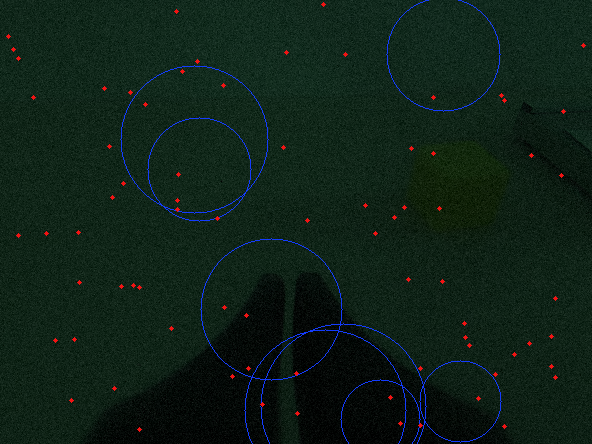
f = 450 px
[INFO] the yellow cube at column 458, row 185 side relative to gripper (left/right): Right
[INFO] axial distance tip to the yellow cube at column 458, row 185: 11 inches
